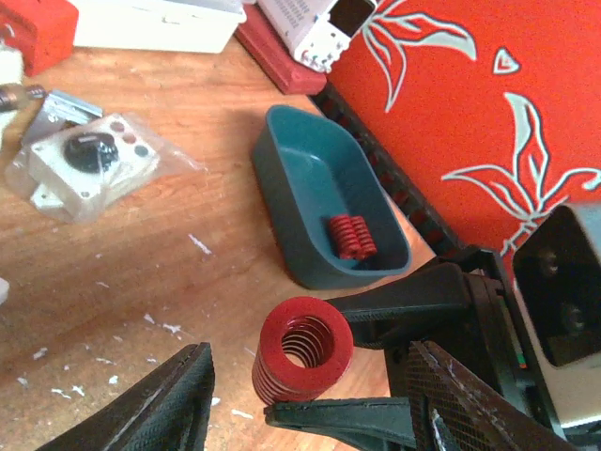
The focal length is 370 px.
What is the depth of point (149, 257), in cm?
32.0
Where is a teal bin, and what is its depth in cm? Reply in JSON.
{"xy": [315, 176], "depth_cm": 53.8}
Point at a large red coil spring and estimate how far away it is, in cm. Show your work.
Location: (305, 329)
Endpoints: (259, 344), (349, 364)
Span in pixels = √((349 - 259)² + (364 - 344)²) = 92 px
Actual span ≈ 2.8 cm
Distance = focal length × actual span / span in pixels = 370 × 2.8 / 92 = 11.3 cm
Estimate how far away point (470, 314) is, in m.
0.146
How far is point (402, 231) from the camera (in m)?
0.466
